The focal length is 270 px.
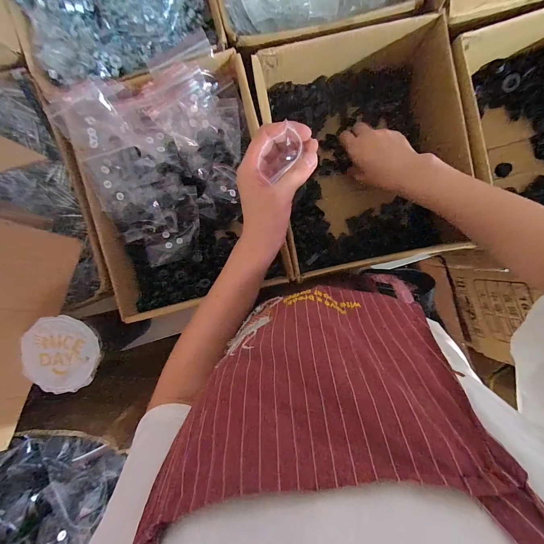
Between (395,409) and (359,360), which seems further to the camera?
(359,360)

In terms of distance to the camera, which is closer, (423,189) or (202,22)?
(423,189)

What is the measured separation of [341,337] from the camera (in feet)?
0.756

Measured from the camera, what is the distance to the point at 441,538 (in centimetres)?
12.8

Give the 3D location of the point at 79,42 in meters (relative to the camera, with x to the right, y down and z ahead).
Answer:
(-0.264, -0.316, 0.372)

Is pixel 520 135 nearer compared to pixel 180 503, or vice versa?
pixel 180 503

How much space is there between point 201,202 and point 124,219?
0.115m

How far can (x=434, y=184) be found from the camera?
337mm

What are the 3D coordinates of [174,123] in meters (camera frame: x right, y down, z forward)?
(-0.140, -0.213, 0.388)

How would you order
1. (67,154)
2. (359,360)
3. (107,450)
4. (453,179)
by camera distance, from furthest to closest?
1. (107,450)
2. (67,154)
3. (453,179)
4. (359,360)

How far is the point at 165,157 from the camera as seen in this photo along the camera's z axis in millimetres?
394

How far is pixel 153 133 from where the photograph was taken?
1.283ft

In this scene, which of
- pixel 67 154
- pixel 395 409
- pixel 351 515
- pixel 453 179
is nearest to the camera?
pixel 351 515

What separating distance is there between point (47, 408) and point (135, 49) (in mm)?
529

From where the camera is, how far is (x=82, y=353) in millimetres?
325

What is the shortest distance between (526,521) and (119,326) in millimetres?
489

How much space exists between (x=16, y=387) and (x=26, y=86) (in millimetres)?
409

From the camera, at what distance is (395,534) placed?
13.1 centimetres

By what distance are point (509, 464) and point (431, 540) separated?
5.5 cm

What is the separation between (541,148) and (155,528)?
690mm

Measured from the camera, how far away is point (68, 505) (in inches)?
15.71

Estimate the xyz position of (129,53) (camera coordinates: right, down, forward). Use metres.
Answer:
(-0.200, -0.307, 0.380)

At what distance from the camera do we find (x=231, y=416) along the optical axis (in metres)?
0.230
